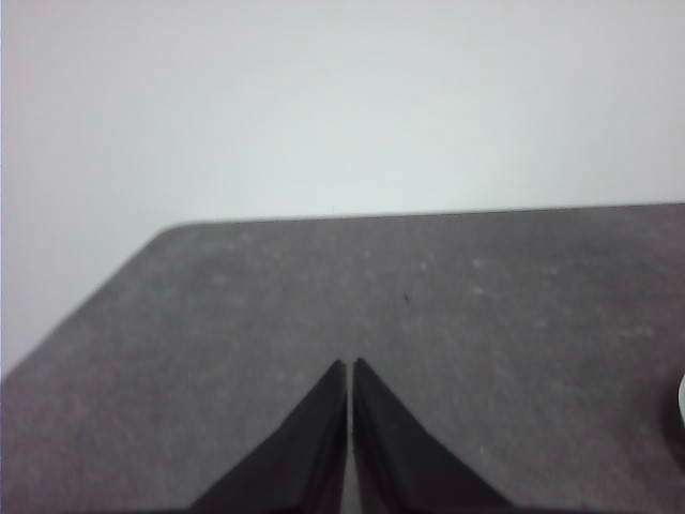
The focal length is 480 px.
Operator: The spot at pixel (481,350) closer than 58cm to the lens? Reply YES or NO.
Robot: YES.
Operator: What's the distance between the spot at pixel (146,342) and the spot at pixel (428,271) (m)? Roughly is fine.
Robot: 0.30m.
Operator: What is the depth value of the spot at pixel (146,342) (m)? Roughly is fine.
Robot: 0.44m.
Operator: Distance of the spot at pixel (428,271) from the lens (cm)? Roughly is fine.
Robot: 55cm.
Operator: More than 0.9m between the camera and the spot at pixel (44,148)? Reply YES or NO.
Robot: NO.
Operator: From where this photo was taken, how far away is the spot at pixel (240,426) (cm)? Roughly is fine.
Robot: 34cm.
